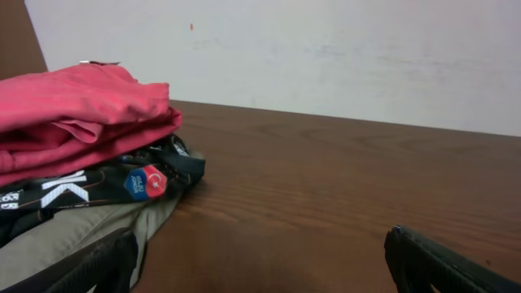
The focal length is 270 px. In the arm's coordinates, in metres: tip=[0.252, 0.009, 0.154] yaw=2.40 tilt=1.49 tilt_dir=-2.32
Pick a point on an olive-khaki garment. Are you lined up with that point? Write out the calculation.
Olive-khaki garment: pixel (66, 237)
Going straight down, the gripper lands: below the picture
Gap right in the picture ≈ -0.149 m
Gap up in the picture ≈ 0.081 m
Picture right, in the arm's axes = (cos(yaw), sin(yaw)) = (cos(2.40), sin(2.40)) = (-0.737, 0.675)
Picture up, in the arm's axes = (-sin(yaw), cos(yaw)) = (-0.675, -0.737)
Move = gap right × picture right + gap up × picture up = -0.149 × (-0.737, 0.675) + 0.081 × (-0.675, -0.737) = (0.055, -0.160) m
New position = tip + move = (0.252, 0.009) + (0.055, -0.160) = (0.307, -0.151) m
Length of the move = √(0.055² + (-0.160)²) = 0.169 m
Lined up (within 0.02 m)? 0.169 ≥ 0.02, so no
